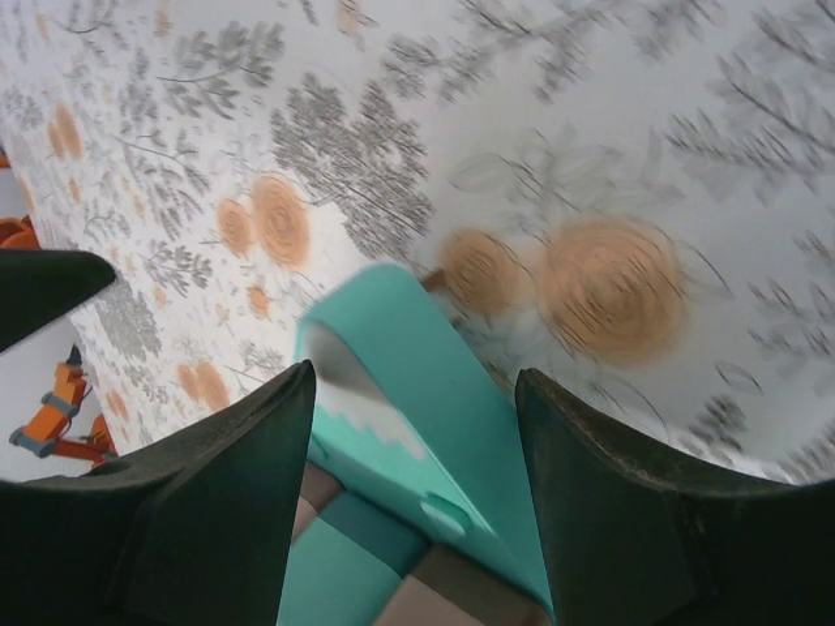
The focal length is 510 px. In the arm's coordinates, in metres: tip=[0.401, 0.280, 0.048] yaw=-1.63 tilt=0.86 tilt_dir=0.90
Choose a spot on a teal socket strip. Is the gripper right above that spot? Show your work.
Teal socket strip: pixel (444, 378)
Spot straight below the gripper: (414, 376)
Error right in the picture ≈ 0.011 m
Error up in the picture ≈ 0.004 m
Picture right, in the arm's axes = (cos(yaw), sin(yaw)) = (cos(-1.63), sin(-1.63)) = (-0.059, -0.998)
Picture up, in the arm's axes = (-sin(yaw), cos(yaw)) = (0.998, -0.059)
Move = error right · picture right + error up · picture up = 0.011 · (-0.059, -0.998) + 0.004 · (0.998, -0.059) = (0.003, -0.011) m
New position = tip + move = (0.401, 0.280) + (0.003, -0.011) = (0.404, 0.269) m
Length of the move = √(0.003² + (-0.011)²) = 0.011 m
Lined up (within 0.02 m)? 0.011 < 0.02, so yes
